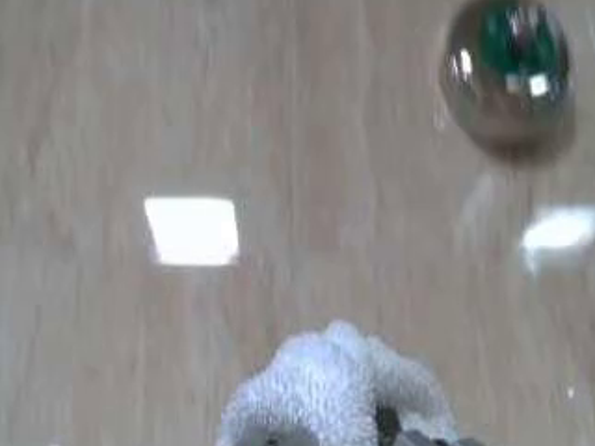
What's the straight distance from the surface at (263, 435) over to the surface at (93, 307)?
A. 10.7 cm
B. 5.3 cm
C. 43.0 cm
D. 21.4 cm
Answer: D
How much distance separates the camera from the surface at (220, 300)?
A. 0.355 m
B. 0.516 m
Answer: A
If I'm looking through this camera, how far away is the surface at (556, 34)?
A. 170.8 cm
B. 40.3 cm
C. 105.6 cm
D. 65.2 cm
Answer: B
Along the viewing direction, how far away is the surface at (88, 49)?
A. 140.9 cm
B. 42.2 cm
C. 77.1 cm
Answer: B
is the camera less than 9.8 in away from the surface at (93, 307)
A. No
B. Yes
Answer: A
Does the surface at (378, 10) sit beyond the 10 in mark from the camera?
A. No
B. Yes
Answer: B
